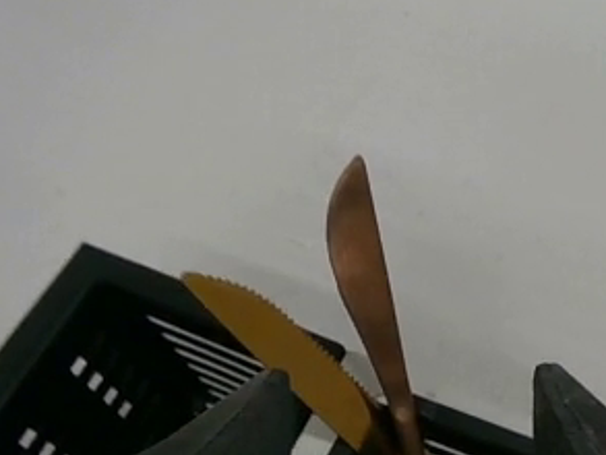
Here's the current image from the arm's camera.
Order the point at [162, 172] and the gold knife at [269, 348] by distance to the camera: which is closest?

The gold knife at [269, 348]

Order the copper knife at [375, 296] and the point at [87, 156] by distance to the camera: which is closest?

The copper knife at [375, 296]

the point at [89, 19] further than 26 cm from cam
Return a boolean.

True

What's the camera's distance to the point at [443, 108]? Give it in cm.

47.3 cm

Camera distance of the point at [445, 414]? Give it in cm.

23.1 cm

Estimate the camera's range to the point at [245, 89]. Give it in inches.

20.3 in

